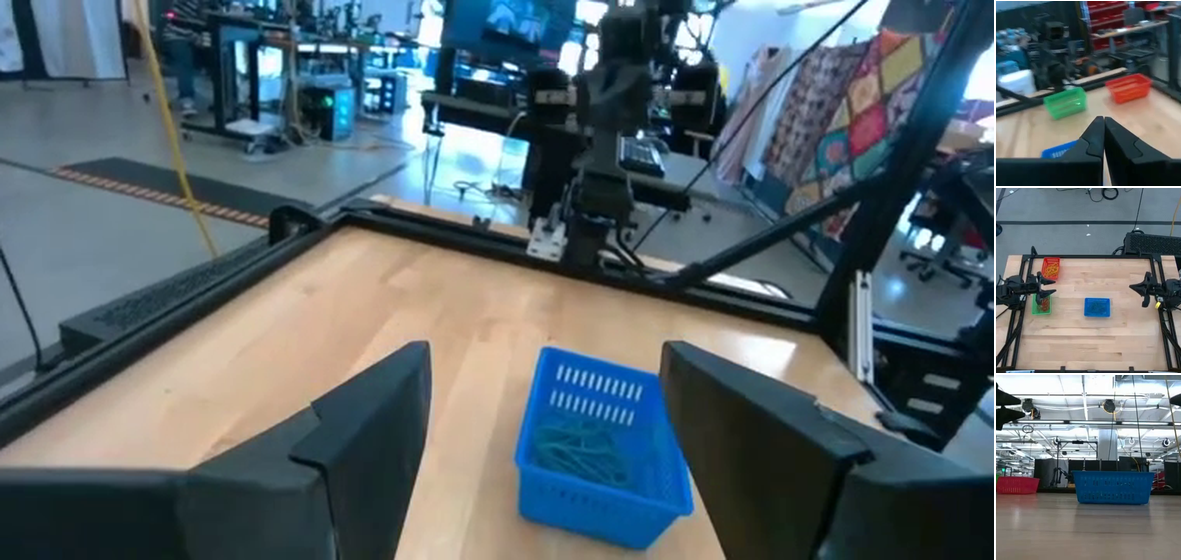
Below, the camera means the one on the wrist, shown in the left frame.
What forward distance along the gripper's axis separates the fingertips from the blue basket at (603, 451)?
roughly 0.233 metres
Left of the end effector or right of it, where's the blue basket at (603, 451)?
right
